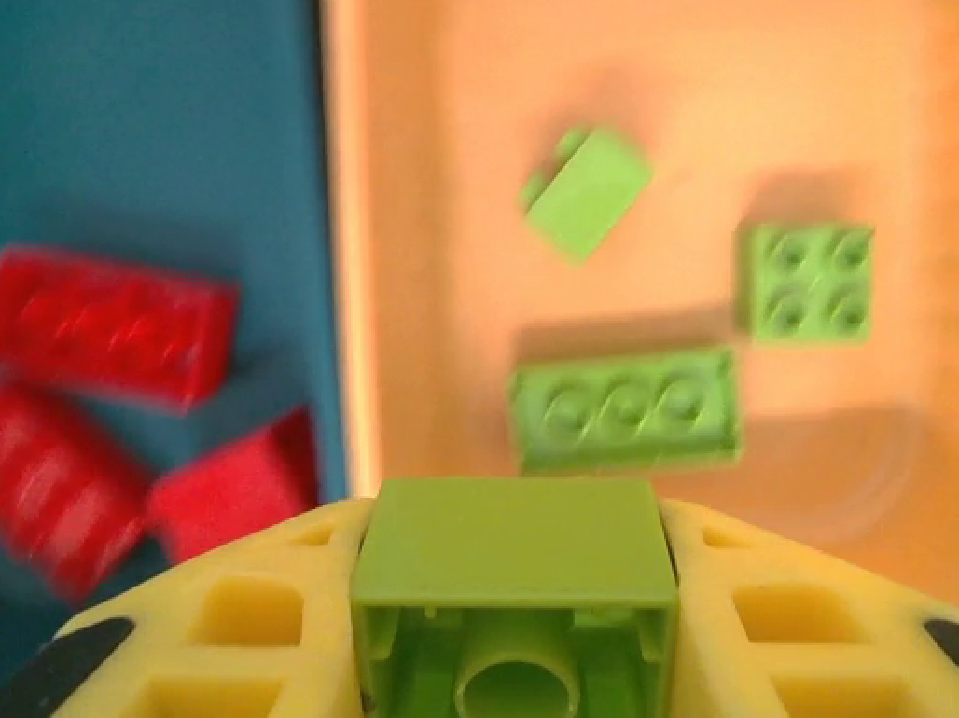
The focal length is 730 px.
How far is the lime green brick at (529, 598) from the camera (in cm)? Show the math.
Actual span ≈ 2.9 cm
Endpoints: (351, 598), (676, 598)
Span in pixels = 676 − 351 = 325 px
Depth = focal length × actual span ÷ span in pixels = 730 × 2.9 ÷ 325 = 6.5 cm
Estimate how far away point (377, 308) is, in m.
0.166
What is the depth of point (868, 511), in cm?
21.4
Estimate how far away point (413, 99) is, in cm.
20.0
